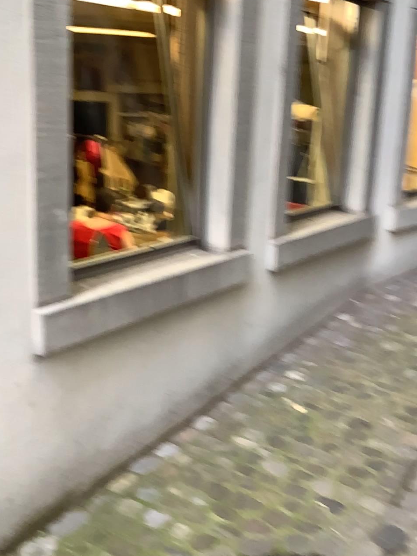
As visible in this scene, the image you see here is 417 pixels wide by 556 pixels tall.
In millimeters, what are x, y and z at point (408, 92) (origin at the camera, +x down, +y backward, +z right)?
(-1066, -4043, 1150)

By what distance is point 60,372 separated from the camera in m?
2.16

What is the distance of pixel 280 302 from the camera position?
3.24 metres

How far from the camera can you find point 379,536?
2.27 m

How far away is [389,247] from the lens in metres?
4.18

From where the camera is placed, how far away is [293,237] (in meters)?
3.23

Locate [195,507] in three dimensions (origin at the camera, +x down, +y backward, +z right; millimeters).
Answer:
(766, -2395, -46)

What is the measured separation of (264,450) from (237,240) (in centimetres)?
84

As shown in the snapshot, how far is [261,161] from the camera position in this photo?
286 cm

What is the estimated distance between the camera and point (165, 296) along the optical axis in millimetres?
2484

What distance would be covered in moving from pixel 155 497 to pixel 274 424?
661 mm

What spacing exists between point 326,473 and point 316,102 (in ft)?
5.51

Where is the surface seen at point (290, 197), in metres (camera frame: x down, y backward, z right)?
(-0.36, -3.19, 0.37)

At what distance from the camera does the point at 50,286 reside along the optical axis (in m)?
2.06

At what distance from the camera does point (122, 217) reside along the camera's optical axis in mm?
4424

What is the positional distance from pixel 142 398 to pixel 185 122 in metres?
1.24
